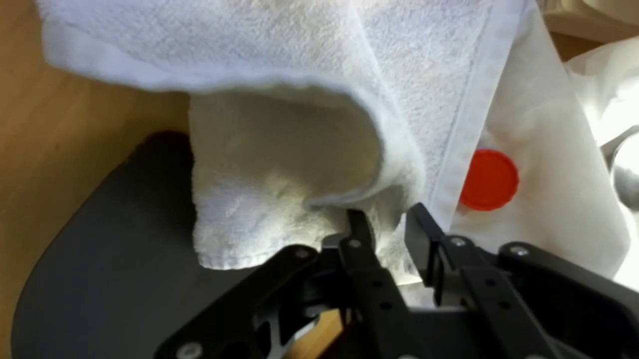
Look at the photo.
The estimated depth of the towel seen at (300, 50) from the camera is 135 millimetres.
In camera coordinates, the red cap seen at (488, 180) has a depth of 185 millimetres.
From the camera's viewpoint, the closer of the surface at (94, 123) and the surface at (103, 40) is the surface at (103, 40).
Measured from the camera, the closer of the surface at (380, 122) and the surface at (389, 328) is the surface at (389, 328).
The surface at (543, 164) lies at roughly 171 millimetres from the camera.
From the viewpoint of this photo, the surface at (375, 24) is 158 millimetres away.
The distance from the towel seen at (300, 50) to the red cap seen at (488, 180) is 115 millimetres.
